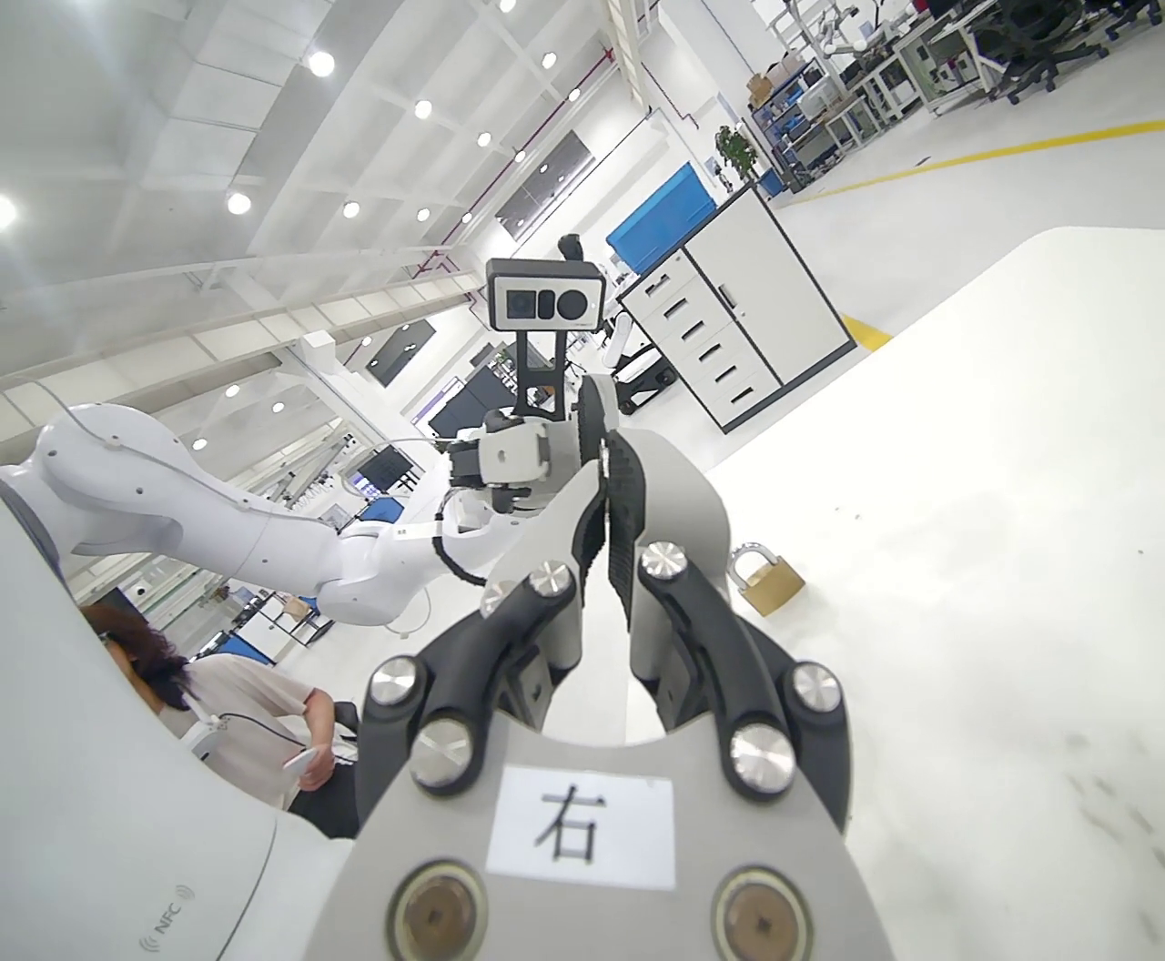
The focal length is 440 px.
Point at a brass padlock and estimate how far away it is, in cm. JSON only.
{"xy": [774, 581], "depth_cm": 33.6}
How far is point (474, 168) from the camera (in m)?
5.57
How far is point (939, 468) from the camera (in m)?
0.32
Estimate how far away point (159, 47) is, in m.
2.12
